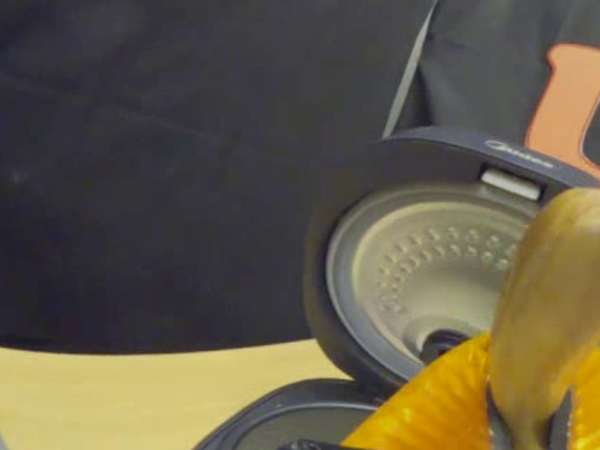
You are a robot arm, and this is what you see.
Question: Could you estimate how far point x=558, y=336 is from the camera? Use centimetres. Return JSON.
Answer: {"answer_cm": 8.3}

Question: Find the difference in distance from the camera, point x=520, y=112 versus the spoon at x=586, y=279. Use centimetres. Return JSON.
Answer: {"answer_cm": 59.8}

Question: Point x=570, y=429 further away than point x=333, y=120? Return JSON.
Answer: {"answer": false}

